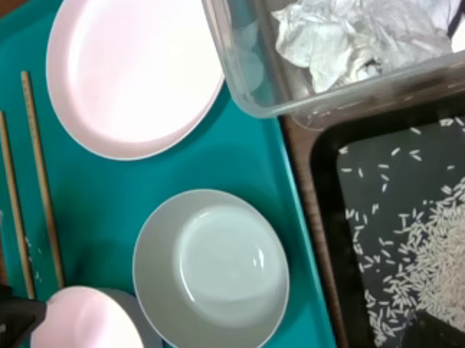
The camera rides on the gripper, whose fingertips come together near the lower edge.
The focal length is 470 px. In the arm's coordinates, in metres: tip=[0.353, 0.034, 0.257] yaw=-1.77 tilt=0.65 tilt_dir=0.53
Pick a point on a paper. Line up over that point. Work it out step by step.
Paper: pixel (353, 43)
Where the gripper would land: (348, 229)
Gap right in the image ≈ 0.007 m
Gap up in the image ≈ 0.123 m
Image right, in the arm's axes = (cos(yaw), sin(yaw)) = (cos(-1.77), sin(-1.77)) = (-0.198, -0.980)
Image up, in the arm's axes = (-sin(yaw), cos(yaw)) = (0.980, -0.198)
Move = gap right × image right + gap up × image up = 0.007 × (-0.198, -0.980) + 0.123 × (0.980, -0.198) = (0.119, -0.031) m
New position = tip + move = (0.353, 0.034) + (0.119, -0.031) = (0.472, 0.003) m
Distance to move = √(0.119² + (-0.031)²) = 0.123 m
Lined up before the move (within 0.02 m)? 0.123 ≥ 0.02, so no
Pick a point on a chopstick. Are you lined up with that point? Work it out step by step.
Chopstick: pixel (28, 88)
Where the gripper would land: (348, 229)
Gap right in the image ≈ -0.309 m
Gap up in the image ≈ 0.125 m
Image right, in the arm's axes = (cos(yaw), sin(yaw)) = (cos(-1.77), sin(-1.77)) = (-0.198, -0.980)
Image up, in the arm's axes = (-sin(yaw), cos(yaw)) = (0.980, -0.198)
Move = gap right × image right + gap up × image up = -0.309 × (-0.198, -0.980) + 0.125 × (0.980, -0.198) = (0.184, 0.278) m
New position = tip + move = (0.353, 0.034) + (0.184, 0.278) = (0.537, 0.312) m
Distance to move = √(0.184² + 0.278²) = 0.333 m
Lined up (within 0.02 m)? 0.333 ≥ 0.02, so no
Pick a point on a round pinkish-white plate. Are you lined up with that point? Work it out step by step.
Round pinkish-white plate: pixel (133, 65)
Where the gripper would land: (348, 229)
Gap right in the image ≈ -0.180 m
Gap up in the image ≈ 0.135 m
Image right, in the arm's axes = (cos(yaw), sin(yaw)) = (cos(-1.77), sin(-1.77)) = (-0.198, -0.980)
Image up, in the arm's axes = (-sin(yaw), cos(yaw)) = (0.980, -0.198)
Move = gap right × image right + gap up × image up = -0.180 × (-0.198, -0.980) + 0.135 × (0.980, -0.198) = (0.168, 0.150) m
New position = tip + move = (0.353, 0.034) + (0.168, 0.150) = (0.521, 0.184) m
Distance to move = √(0.168² + 0.150²) = 0.225 m
Lined up (within 0.02 m)? 0.225 ≥ 0.02, so no
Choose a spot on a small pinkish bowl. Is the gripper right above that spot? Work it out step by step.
Small pinkish bowl: pixel (94, 345)
Where the gripper would land: (348, 229)
Gap right in the image ≈ -0.215 m
Gap up in the image ≈ -0.115 m
Image right, in the arm's axes = (cos(yaw), sin(yaw)) = (cos(-1.77), sin(-1.77)) = (-0.198, -0.980)
Image up, in the arm's axes = (-sin(yaw), cos(yaw)) = (0.980, -0.198)
Move = gap right × image right + gap up × image up = -0.215 × (-0.198, -0.980) + (-0.115) × (0.980, -0.198) = (-0.070, 0.233) m
New position = tip + move = (0.353, 0.034) + (-0.070, 0.233) = (0.283, 0.267) m
Distance to move = √((-0.070)² + 0.233²) = 0.243 m
Lined up (within 0.02 m)? 0.243 ≥ 0.02, so no
